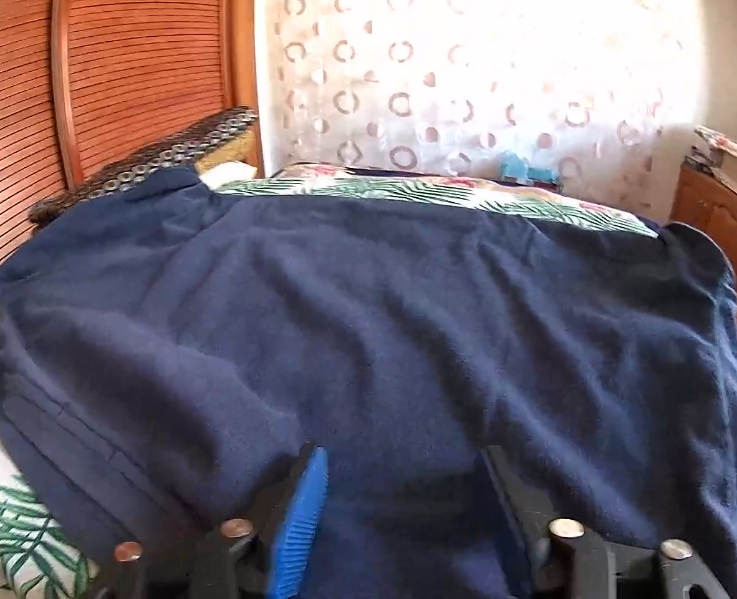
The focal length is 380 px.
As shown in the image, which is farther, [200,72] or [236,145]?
[200,72]

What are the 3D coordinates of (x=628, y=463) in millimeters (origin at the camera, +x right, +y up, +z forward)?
(91, -55, 104)

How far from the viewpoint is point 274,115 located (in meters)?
2.191

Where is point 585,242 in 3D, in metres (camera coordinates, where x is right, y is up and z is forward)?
(0.154, 0.046, 0.245)

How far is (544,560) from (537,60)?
84.65 inches

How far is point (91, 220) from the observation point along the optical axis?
29.8 centimetres

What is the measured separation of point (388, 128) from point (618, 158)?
126.3 cm

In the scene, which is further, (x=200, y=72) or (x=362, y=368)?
(x=200, y=72)

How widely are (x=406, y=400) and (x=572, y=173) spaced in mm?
2077

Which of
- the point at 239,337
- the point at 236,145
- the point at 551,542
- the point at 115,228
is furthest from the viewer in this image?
the point at 236,145

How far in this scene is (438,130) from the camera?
1.948m

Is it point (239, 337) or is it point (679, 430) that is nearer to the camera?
point (679, 430)

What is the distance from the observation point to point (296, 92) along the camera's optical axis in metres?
2.072

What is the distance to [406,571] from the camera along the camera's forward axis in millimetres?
88

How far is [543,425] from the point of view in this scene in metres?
0.126

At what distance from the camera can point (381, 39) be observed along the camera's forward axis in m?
1.770

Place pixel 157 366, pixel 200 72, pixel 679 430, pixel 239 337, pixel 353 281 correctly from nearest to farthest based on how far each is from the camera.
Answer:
pixel 679 430, pixel 157 366, pixel 239 337, pixel 353 281, pixel 200 72

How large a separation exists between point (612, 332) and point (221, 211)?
0.343 meters

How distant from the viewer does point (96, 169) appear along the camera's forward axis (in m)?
0.810

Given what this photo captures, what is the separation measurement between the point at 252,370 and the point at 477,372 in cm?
9.7

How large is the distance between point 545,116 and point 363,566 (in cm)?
213.8

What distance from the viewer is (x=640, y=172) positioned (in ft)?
5.271

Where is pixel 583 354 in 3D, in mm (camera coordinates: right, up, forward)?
(97, -22, 153)
